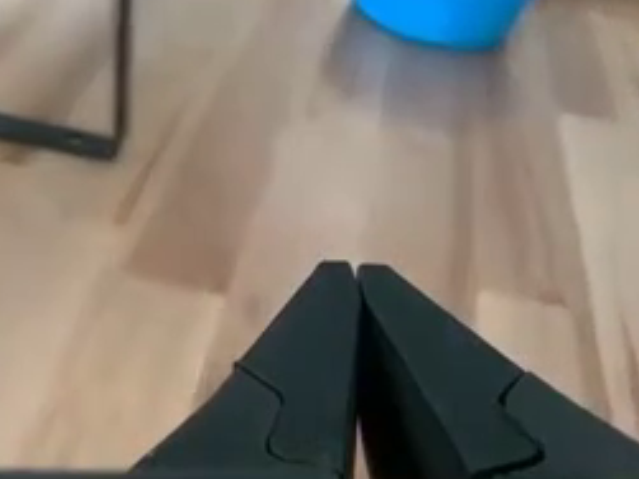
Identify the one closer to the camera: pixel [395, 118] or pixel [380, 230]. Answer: pixel [380, 230]
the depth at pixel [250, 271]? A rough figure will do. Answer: ~12 inches
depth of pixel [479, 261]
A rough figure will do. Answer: ~13 inches
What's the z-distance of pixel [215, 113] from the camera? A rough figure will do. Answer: ~15 inches
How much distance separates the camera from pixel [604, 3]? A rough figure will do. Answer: ~21 inches
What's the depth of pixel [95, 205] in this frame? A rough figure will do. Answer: ~12 inches
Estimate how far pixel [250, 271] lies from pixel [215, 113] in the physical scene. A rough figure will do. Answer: ~4 inches
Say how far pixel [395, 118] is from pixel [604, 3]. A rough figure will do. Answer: ~9 inches
